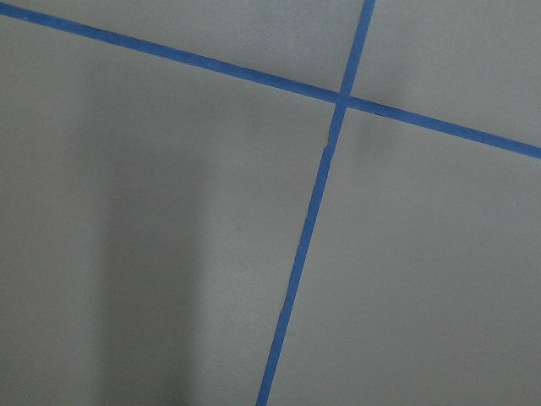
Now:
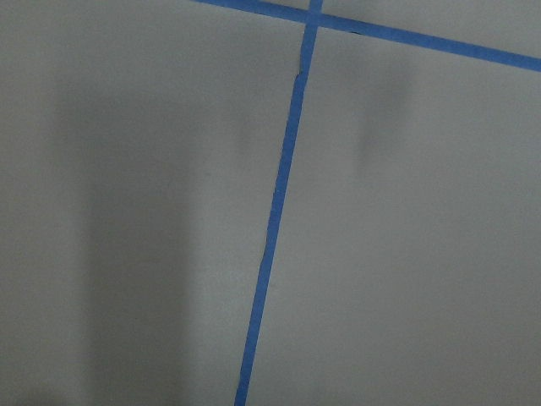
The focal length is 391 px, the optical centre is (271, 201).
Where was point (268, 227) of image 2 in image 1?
[289, 280]
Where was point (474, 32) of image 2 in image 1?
[482, 121]
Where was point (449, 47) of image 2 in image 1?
[460, 132]
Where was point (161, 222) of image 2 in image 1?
[192, 268]
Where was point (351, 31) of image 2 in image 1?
[375, 113]
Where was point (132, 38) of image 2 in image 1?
[183, 105]
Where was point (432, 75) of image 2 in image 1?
[444, 155]
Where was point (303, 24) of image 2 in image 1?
[333, 104]
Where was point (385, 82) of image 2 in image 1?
[402, 158]
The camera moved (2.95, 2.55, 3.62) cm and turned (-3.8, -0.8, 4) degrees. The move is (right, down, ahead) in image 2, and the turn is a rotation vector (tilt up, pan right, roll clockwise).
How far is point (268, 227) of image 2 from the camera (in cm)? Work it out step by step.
Match in image 1: (289, 280)
Lens distortion: small
Without the rotation = (289, 280) rotated by (3.8, 0.8, -4) degrees = (299, 252)
Parallax in x = 299 - 268 = 31 px
Pixels from centre = 299 - 271 = 28 px
Depth = (focal length * move right - pixels from centre * move ahead) / parallax = (391 * 2.95 - 28 * 3.62) / 31 = (1153.45 - 101.36) / 31 = 1052.09 / 31 = 33.9 cm
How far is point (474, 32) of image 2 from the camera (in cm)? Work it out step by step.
Match in image 1: (482, 121)
Lens distortion: small
Without the rotation = (482, 121) rotated by (3.8, 0.8, -4) degrees = (486, 78)
Parallax in y = 78 - 32 = 46 px
Pixels from centre = 78 - 201 = -123 px
Depth = (focal length * move down - pixels from centre * move ahead) / parallax = (391 * 2.55 - (-123) * 3.62) / 46 = (997.05 - (-445.26)) / 46 = 1442.31 / 46 = 31.4 cm
